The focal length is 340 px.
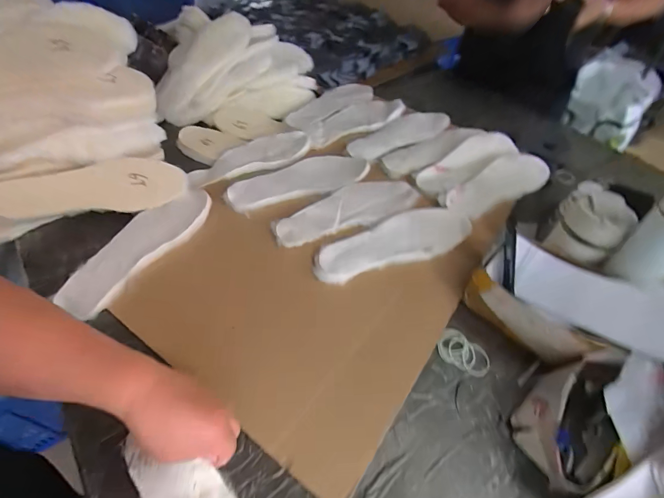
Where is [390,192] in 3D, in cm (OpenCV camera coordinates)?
(11.2, -10.9, 65.3)

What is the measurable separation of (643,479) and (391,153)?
2.009 feet

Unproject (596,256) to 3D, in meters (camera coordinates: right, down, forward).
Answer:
(0.392, 0.011, 0.503)

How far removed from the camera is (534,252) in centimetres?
51.3

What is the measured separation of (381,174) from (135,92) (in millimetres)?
465

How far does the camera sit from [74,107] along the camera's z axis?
56.7cm

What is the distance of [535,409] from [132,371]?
44.7cm

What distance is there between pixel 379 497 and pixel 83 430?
0.35m

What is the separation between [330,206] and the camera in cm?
62.9

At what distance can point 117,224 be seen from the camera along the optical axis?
590 millimetres

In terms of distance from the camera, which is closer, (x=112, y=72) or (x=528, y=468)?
(x=528, y=468)

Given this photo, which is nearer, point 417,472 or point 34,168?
point 417,472

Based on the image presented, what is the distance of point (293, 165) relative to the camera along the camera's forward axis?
0.69m

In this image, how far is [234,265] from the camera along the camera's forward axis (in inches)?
21.08

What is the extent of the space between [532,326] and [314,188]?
41.9 centimetres

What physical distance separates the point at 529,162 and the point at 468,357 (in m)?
0.47

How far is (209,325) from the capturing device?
1.588ft

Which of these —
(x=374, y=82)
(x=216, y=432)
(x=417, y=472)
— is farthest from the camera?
(x=374, y=82)

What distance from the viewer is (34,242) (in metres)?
0.56

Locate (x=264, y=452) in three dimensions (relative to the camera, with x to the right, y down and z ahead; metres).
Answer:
(-0.078, 0.237, 0.395)

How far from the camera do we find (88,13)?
61.7 cm

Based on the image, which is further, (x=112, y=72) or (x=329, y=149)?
(x=329, y=149)

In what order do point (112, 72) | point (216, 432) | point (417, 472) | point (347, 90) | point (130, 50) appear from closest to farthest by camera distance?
1. point (216, 432)
2. point (417, 472)
3. point (112, 72)
4. point (130, 50)
5. point (347, 90)
